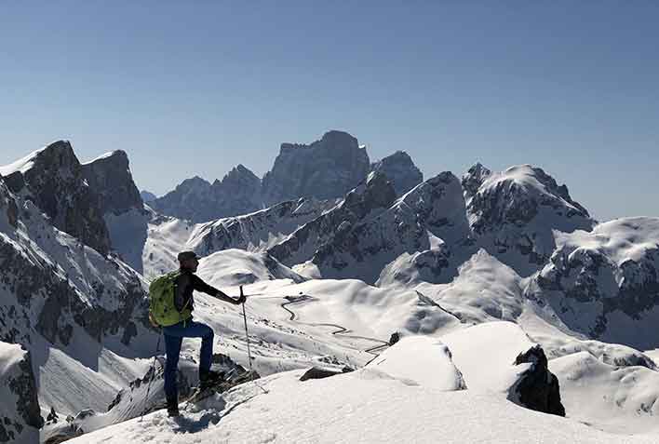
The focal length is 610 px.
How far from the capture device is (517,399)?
30.1 m

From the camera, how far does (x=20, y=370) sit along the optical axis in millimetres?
79938

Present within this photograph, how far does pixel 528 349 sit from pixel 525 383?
4.88 m

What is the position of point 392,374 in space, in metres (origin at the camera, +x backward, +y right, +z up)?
(-22.05, 2.25, -5.47)

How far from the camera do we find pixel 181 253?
57.8ft

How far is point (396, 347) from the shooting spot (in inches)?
1131

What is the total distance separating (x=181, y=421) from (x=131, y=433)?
1.35 m

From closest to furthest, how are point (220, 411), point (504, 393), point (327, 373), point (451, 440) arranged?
1. point (451, 440)
2. point (220, 411)
3. point (327, 373)
4. point (504, 393)

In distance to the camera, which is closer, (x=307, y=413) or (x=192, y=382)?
(x=307, y=413)

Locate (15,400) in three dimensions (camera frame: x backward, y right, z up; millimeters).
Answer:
(-75625, -38637, -21980)

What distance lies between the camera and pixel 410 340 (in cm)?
3012

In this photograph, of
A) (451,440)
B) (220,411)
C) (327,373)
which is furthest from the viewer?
(327,373)

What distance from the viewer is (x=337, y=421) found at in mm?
15875

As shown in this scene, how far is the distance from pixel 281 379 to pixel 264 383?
82cm

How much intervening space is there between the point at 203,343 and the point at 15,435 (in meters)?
68.3

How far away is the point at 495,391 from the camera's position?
2944cm

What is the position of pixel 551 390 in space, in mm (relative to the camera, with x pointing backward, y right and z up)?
(-34812, 12569, -9538)

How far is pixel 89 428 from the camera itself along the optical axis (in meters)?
45.1

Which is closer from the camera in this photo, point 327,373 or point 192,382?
point 327,373

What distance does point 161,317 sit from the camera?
56.1 feet

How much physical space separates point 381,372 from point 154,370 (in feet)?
49.2

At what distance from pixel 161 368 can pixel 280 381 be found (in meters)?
15.6

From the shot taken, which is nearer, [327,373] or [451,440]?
[451,440]
